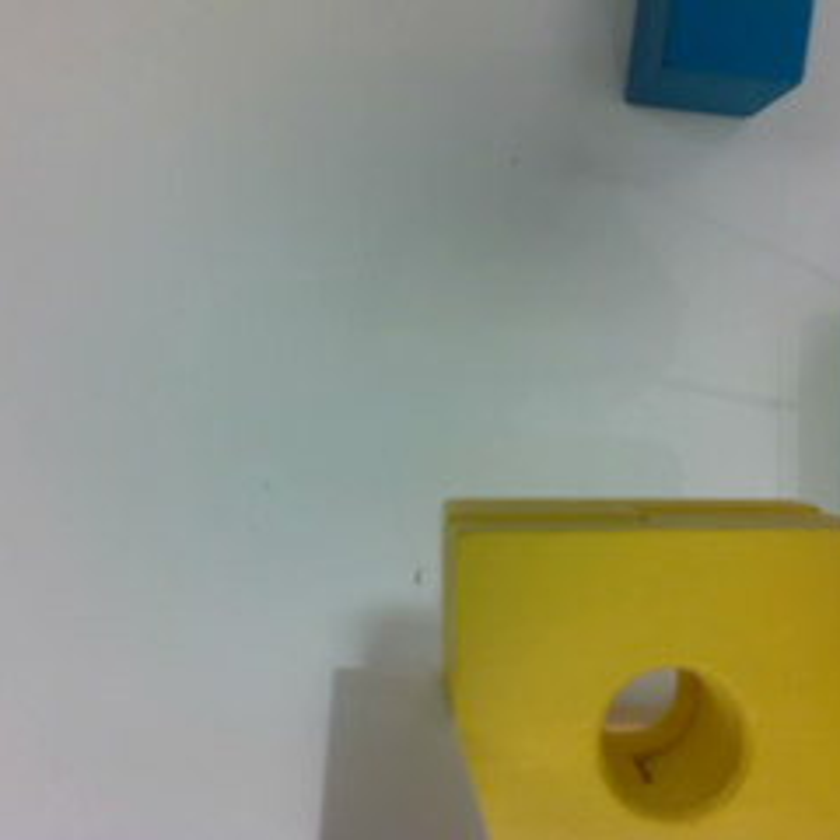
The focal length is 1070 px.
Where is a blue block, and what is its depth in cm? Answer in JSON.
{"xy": [715, 57], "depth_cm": 21.9}
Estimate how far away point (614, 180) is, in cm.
24.6
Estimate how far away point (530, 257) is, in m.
0.25
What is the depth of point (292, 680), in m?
0.25
